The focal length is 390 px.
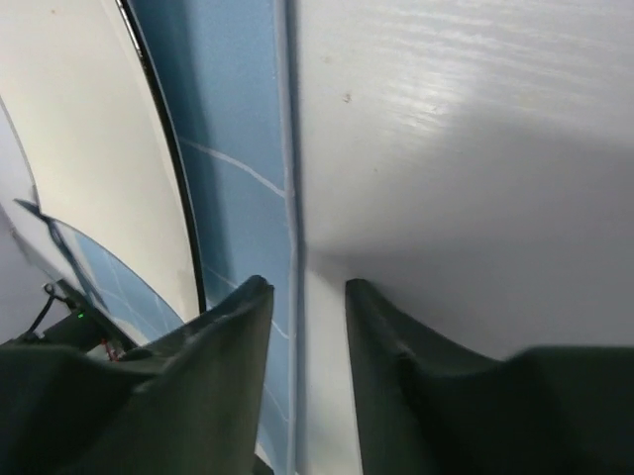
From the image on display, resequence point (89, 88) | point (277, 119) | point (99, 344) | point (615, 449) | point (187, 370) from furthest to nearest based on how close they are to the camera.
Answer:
point (99, 344) > point (89, 88) > point (277, 119) > point (187, 370) > point (615, 449)

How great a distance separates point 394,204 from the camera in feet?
0.391

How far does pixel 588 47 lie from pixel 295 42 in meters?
0.073

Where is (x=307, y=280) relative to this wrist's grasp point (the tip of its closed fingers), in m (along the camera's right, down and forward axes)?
(-0.001, 0.001, 0.020)

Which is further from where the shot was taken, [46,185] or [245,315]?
[46,185]

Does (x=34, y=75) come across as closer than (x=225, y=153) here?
No

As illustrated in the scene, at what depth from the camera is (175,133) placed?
0.174m

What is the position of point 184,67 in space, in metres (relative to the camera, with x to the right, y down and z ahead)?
(-0.050, -0.064, 0.148)

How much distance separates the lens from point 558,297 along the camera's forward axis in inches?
3.95

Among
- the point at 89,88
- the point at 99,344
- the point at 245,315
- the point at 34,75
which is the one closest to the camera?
the point at 245,315

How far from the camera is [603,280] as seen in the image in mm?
91

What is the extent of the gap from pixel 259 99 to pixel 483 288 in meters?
0.094

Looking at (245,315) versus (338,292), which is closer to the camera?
(245,315)

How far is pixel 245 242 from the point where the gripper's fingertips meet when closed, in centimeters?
4.9

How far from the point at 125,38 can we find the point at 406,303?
145mm

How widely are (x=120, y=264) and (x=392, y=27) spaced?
33.3 centimetres

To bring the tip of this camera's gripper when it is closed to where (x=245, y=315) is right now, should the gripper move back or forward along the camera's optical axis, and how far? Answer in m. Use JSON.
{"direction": "back", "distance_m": 0.048}

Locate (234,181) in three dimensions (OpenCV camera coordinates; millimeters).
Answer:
(-34, -22, 165)

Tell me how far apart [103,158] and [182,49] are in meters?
0.108

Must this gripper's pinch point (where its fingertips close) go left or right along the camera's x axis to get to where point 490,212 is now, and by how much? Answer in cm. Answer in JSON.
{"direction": "right", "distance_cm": 4.8}

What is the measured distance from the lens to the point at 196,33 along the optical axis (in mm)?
134

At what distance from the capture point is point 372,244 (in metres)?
0.134

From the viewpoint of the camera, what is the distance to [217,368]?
2.69 inches

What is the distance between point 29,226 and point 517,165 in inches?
26.13

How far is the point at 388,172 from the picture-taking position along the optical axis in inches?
4.52

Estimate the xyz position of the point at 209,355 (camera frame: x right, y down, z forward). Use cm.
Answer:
(-2.0, 2.4, 7.6)

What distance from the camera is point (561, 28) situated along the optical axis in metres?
0.073
